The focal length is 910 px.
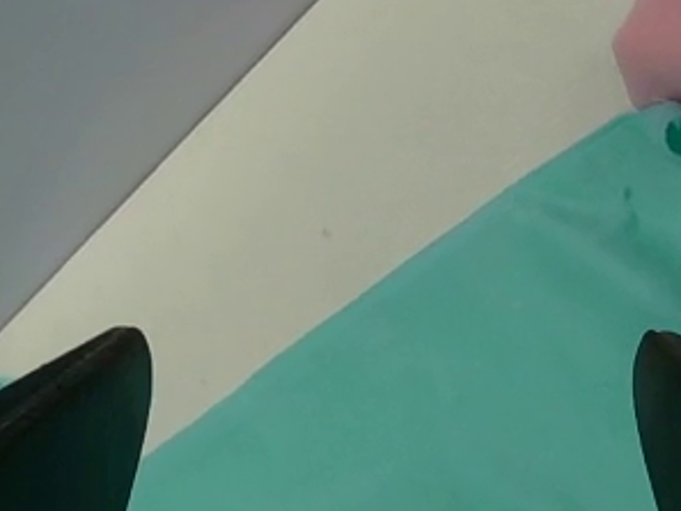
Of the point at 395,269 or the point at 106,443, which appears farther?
the point at 395,269

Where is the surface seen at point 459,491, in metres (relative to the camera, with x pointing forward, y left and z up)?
(0.287, -0.038, -0.075)

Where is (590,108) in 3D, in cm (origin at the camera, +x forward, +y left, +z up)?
(26.3, -7.4, 4.4)

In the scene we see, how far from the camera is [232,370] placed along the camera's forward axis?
380 mm

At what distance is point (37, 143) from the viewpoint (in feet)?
1.348

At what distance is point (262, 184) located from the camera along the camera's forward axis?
37.7 centimetres

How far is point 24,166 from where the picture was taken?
425 mm

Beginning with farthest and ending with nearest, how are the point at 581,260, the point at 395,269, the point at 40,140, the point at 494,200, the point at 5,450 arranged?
the point at 40,140
the point at 395,269
the point at 494,200
the point at 581,260
the point at 5,450

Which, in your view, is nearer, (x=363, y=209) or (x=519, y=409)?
(x=519, y=409)

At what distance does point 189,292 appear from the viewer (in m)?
0.409

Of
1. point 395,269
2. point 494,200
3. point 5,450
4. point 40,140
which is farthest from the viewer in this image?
point 40,140

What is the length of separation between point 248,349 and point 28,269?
0.197 meters

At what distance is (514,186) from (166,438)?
0.699 feet

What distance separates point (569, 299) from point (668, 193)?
4.3 centimetres

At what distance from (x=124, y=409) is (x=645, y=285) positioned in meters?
0.158

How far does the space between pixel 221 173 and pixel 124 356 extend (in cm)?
26.6

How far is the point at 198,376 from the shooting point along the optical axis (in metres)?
0.398

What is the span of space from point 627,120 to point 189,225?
0.222 m

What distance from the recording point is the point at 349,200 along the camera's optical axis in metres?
0.337

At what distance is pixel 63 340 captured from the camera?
0.493 meters

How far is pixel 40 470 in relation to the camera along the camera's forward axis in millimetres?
108

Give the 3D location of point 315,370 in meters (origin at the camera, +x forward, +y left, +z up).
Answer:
(0.342, 0.009, -0.043)

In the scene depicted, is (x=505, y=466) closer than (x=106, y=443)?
No
